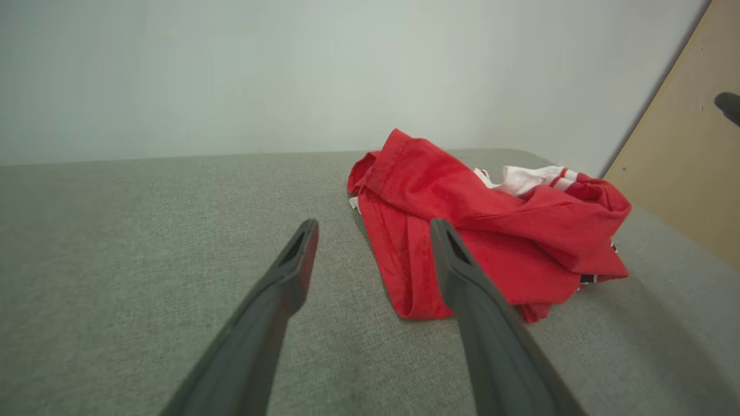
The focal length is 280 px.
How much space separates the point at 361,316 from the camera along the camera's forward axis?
0.168 m

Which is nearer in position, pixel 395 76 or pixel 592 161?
pixel 395 76

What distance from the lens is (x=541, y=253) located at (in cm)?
19.2

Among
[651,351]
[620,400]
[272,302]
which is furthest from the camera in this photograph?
[651,351]

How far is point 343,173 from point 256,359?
0.907ft

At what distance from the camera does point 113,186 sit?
0.236 m

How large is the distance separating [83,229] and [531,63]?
83.0 cm

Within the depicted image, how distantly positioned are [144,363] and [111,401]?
0.057 ft

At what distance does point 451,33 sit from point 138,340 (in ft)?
2.048

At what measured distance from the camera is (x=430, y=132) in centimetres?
63.8

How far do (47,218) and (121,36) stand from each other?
0.919 ft

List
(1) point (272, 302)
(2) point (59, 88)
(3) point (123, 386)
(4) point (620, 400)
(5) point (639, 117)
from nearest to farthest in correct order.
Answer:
(1) point (272, 302), (3) point (123, 386), (4) point (620, 400), (2) point (59, 88), (5) point (639, 117)

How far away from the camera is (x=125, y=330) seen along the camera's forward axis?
136mm

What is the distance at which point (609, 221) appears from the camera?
0.179 metres

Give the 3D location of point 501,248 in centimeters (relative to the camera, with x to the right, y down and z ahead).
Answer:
(9.3, 3.4, 19.3)

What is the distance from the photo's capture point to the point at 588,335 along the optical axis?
0.194 metres

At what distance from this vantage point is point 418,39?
515 millimetres

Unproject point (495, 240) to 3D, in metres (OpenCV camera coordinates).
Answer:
(0.090, 0.029, 0.197)

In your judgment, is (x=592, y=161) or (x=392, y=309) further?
(x=592, y=161)

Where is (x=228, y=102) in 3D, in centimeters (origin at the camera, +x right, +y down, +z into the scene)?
(-21.3, -15.0, 43.5)

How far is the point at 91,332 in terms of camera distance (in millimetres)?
131

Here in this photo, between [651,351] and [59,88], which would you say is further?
[59,88]

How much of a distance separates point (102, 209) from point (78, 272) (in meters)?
0.069
